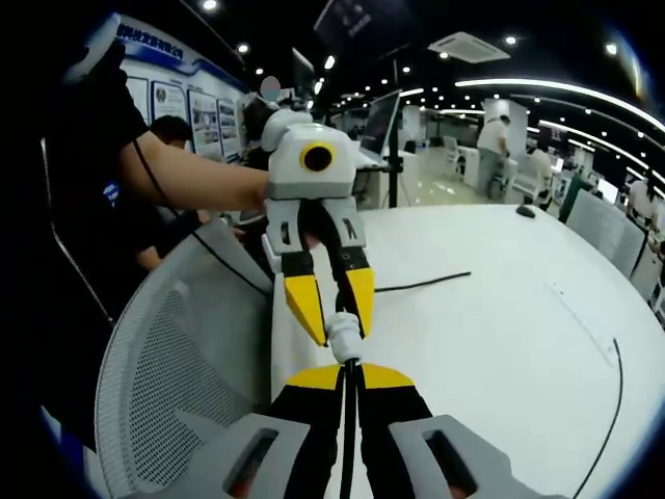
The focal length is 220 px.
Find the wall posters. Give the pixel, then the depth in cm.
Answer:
[203, 109], 214.2 cm

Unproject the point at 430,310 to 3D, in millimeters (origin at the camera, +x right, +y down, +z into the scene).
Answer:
(147, 84, 330)

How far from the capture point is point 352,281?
0.157 metres

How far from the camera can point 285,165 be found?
17.1cm

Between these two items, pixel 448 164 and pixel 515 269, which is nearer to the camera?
pixel 515 269

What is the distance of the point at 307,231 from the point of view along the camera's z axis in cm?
22.2

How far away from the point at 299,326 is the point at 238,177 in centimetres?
23.5

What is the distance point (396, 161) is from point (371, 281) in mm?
721

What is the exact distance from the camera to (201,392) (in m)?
0.173

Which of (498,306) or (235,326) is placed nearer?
(235,326)

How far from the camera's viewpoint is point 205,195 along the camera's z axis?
0.851 feet

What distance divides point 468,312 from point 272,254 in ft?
1.049

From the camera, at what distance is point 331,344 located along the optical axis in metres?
0.124

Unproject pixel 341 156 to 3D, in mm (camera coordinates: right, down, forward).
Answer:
(1, -88, 176)

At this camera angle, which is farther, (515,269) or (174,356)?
(515,269)

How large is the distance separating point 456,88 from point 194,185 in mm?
6578

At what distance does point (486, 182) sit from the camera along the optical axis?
10.649 ft

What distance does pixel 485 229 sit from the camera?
563 millimetres
